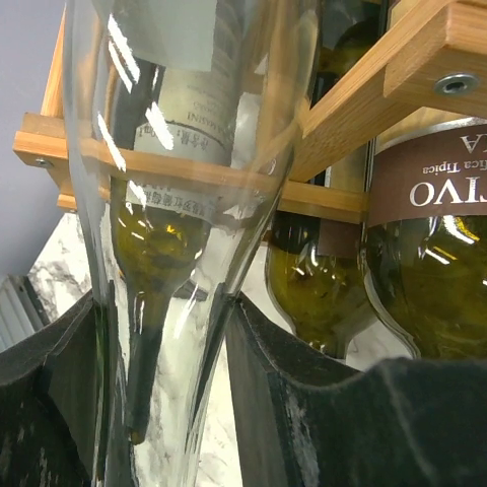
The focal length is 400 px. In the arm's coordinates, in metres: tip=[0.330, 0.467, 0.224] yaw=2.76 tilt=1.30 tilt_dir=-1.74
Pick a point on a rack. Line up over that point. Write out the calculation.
Rack: pixel (440, 40)
Where the gripper would land: (170, 298)
Error right in the picture ~ 0.098 m
Error up in the picture ~ 0.025 m
Picture right, in the arm's axes = (cos(yaw), sin(yaw)) = (cos(2.76), sin(2.76)) = (-0.928, 0.372)
Picture up, in the arm's axes = (-sin(yaw), cos(yaw)) = (-0.372, -0.928)
Move = error right * picture right + error up * picture up = 0.098 * (-0.928, 0.372) + 0.025 * (-0.372, -0.928) = (-0.100, 0.013) m
New position = tip + move = (0.330, 0.467) + (-0.100, 0.013) = (0.230, 0.480) m
Distance to move = sqrt((-0.100)**2 + 0.013**2) = 0.101 m
Lined up already (within 0.02 m)? 0.101 >= 0.02, so no
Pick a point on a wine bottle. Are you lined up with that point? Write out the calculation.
Wine bottle: pixel (177, 112)
Where the gripper would land: (170, 298)
Error right in the picture ~ 0.043 m
Error up in the picture ~ 0.033 m
Picture right, in the arm's axes = (cos(yaw), sin(yaw)) = (cos(2.76), sin(2.76)) = (-0.928, 0.372)
Picture up, in the arm's axes = (-sin(yaw), cos(yaw)) = (-0.372, -0.928)
Move = error right * picture right + error up * picture up = 0.043 * (-0.928, 0.372) + 0.033 * (-0.372, -0.928) = (-0.052, -0.015) m
New position = tip + move = (0.330, 0.467) + (-0.052, -0.015) = (0.278, 0.452) m
Distance to move = sqrt((-0.052)**2 + (-0.015)**2) = 0.054 m
Lined up (within 0.02 m)? 0.054 >= 0.02, so no
